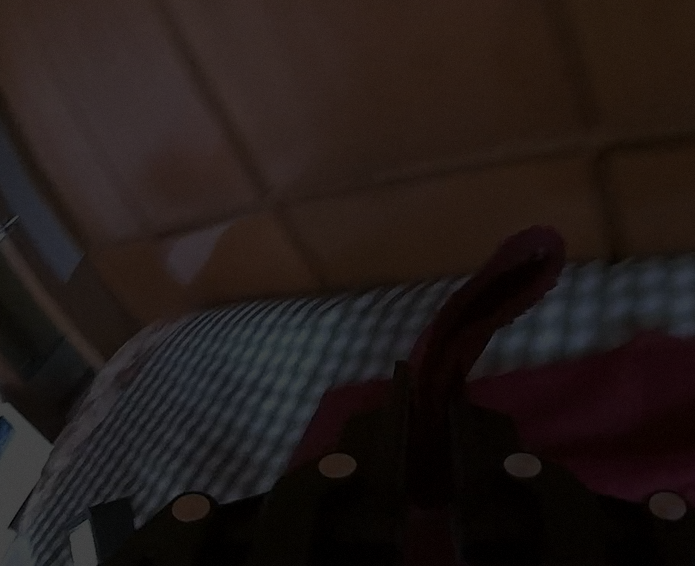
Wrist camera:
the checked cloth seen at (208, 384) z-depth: 61.3 centimetres
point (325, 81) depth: 40.4 centimetres
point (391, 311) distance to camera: 51.0 centimetres
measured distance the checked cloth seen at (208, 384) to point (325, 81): 41.6 centimetres
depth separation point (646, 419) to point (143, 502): 24.2 centimetres
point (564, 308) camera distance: 37.3 centimetres
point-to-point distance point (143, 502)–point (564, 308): 52.5 centimetres
